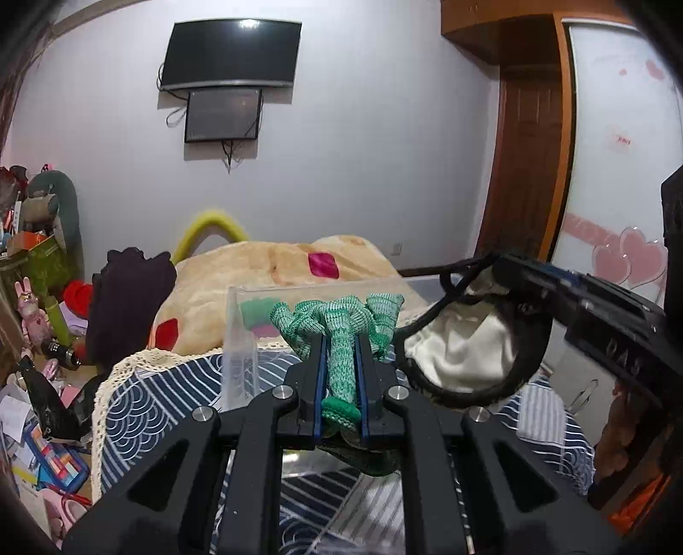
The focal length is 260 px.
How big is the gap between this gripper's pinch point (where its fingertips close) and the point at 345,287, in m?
0.134

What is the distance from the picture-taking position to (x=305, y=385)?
8.6 cm

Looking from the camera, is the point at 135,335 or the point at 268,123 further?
the point at 268,123

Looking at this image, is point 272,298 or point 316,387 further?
point 272,298

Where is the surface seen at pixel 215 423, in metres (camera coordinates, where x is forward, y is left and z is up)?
(0.064, 0.038, -0.045)

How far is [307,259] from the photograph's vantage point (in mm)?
760

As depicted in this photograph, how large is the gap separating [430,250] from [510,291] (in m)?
2.085

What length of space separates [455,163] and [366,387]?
2.154 meters

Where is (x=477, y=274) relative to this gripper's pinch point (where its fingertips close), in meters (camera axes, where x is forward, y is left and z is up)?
(0.028, -0.090, 0.036)

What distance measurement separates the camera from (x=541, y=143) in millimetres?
1357

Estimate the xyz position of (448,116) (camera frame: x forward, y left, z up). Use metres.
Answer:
(1.598, -0.798, 1.203)

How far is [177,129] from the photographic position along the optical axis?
3.369ft

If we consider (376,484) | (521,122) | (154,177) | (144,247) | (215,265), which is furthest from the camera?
(521,122)

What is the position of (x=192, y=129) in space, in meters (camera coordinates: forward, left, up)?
(1.011, 0.750, 0.737)

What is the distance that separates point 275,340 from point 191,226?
1327mm

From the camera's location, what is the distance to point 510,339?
0.411 feet

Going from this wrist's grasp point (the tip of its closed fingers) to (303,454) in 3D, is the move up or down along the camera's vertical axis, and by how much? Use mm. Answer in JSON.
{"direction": "down", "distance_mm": 107}

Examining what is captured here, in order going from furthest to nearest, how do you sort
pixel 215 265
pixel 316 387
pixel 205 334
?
1. pixel 215 265
2. pixel 205 334
3. pixel 316 387

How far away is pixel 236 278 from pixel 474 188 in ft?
6.981

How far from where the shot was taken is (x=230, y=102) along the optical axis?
102.8 cm

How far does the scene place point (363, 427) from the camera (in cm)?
7.1

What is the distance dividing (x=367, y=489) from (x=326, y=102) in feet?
5.334

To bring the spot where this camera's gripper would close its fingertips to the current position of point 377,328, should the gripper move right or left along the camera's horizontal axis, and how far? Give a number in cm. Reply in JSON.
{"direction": "right", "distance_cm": 1.9}

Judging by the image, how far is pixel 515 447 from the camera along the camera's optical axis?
48mm

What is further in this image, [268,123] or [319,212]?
[319,212]

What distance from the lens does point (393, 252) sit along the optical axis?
1.957m

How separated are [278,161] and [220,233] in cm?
52.3
